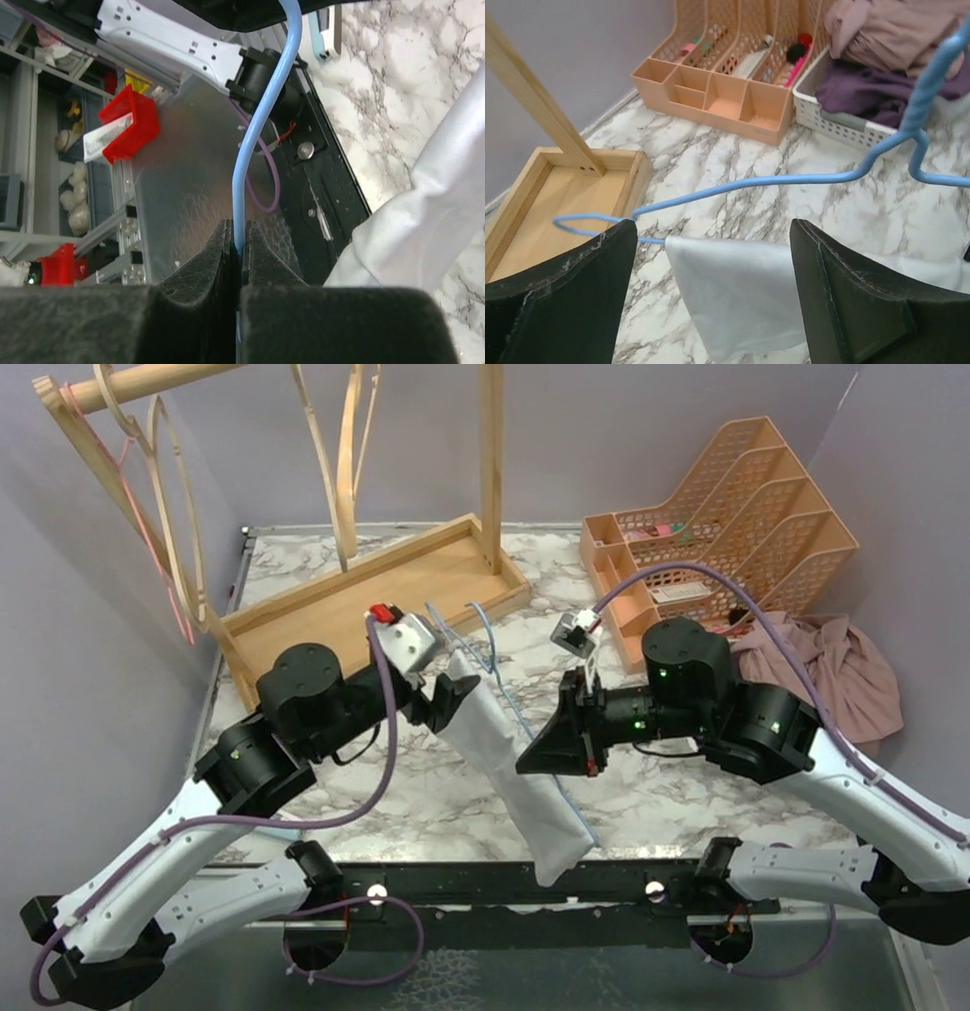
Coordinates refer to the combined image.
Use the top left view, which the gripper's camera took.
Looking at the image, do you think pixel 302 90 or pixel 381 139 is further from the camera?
pixel 302 90

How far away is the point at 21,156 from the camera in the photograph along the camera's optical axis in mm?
1952

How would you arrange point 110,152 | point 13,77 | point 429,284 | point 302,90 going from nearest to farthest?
point 429,284 → point 302,90 → point 110,152 → point 13,77

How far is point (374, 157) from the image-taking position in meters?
0.46

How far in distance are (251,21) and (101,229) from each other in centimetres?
83.5

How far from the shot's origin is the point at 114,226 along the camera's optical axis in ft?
2.73

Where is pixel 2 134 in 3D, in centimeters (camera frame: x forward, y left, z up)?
(212.6, 152.8, 30.1)

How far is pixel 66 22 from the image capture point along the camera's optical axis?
0.43 m

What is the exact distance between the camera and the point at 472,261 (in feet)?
1.18

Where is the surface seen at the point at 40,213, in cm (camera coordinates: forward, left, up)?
(211.0, 127.6, -19.9)

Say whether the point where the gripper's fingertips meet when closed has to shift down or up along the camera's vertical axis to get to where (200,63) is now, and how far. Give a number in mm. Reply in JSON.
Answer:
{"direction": "up", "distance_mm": 180}

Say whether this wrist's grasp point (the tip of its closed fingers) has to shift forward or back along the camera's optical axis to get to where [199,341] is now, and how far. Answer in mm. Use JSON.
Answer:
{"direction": "back", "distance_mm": 95}

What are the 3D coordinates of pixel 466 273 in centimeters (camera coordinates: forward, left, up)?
(36.0, -25.5, -10.4)

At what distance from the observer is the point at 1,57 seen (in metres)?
2.23

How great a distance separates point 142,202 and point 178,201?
13.2 cm

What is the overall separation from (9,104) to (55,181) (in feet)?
1.94

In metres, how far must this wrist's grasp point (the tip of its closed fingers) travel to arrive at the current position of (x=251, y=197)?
0.43

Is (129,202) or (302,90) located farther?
(129,202)

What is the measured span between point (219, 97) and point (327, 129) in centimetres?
27.2

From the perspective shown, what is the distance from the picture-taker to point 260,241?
110 mm

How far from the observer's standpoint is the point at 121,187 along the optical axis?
2.818ft

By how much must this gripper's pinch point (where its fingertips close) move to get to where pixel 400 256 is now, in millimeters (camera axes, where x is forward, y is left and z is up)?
(25, -85, -20)

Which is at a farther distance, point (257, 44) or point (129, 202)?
point (129, 202)

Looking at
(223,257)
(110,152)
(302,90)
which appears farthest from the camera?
(110,152)

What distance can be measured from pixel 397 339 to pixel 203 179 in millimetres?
652

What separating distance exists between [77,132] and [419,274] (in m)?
2.71

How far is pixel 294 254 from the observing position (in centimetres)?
50.3
